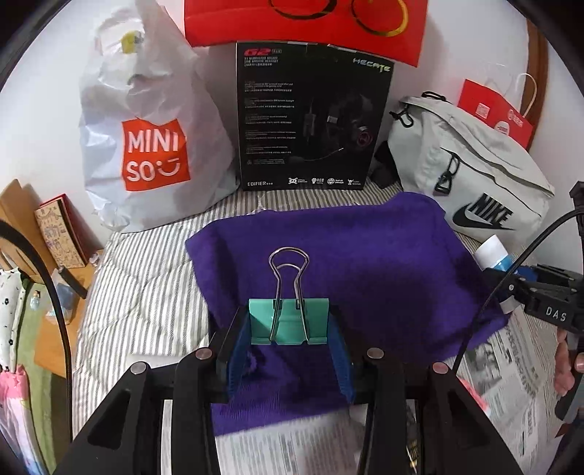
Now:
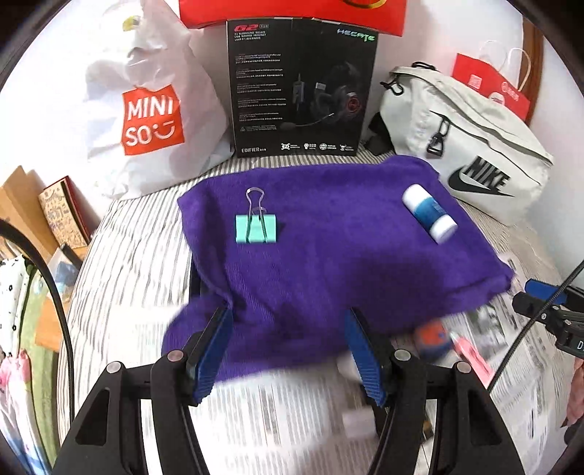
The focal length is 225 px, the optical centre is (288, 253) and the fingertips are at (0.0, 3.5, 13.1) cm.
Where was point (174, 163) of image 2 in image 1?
[179, 199]
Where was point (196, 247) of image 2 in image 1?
[212, 301]
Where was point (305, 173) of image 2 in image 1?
[315, 217]
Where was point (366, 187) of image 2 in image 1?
[373, 228]
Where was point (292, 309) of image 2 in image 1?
[309, 361]
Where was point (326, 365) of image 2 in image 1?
[339, 412]
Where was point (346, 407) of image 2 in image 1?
[356, 447]
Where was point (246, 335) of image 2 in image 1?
[266, 387]
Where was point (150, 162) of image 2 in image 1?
[153, 198]
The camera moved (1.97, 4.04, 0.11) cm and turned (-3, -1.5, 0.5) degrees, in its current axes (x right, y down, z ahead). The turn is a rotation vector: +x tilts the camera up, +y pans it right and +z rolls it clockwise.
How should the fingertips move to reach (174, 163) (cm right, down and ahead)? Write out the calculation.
In image 1: (179, 199)
Lens distortion: too large to triangulate
Estimated depth: about 25.7 cm
Right of the camera: about -15.4 cm
Down from the camera: about -12.2 cm
Offset = (right, down, depth) - fingertips = (-15.4, -12.2, 25.7) - (0.0, 3.5, 13.1) = (-15.4, -15.7, 12.6) cm
Would the fingertips close on that exact spot? no
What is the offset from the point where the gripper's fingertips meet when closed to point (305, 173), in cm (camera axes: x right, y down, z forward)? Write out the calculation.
In image 1: (315, 217)
Lens distortion: too large to triangulate
Estimated depth: about 26.5 cm
Right of the camera: about 2.1 cm
Down from the camera: about -9.9 cm
Offset = (right, down, depth) - fingertips = (2.1, -9.9, 26.5) - (0.0, 3.5, 13.1) = (2.1, -13.4, 13.4) cm
Would the fingertips close on that exact spot? no
